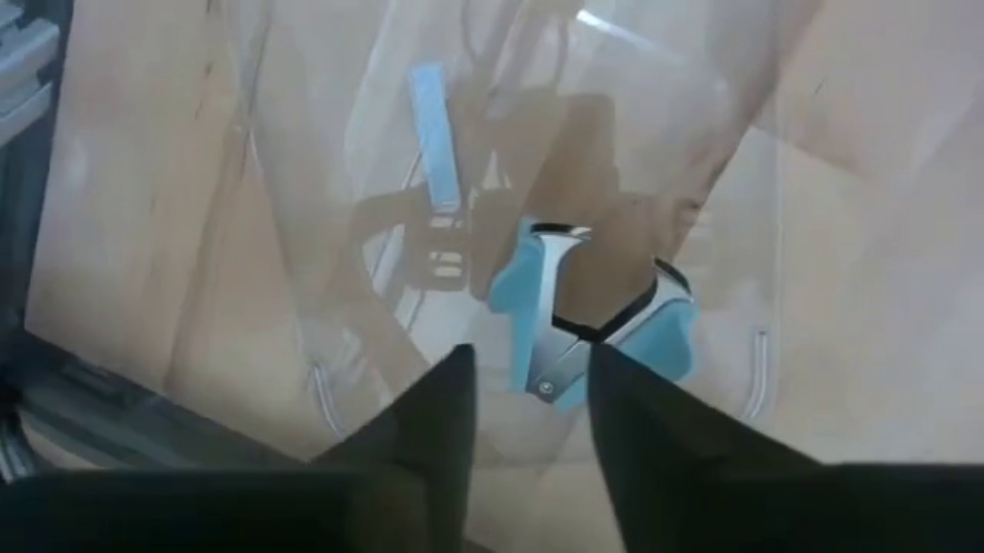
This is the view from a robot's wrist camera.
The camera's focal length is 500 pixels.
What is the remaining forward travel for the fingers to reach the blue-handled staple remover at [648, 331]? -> About 0.014 m, forward only.
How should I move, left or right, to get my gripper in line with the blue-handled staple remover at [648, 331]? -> Pretty sure it's right.
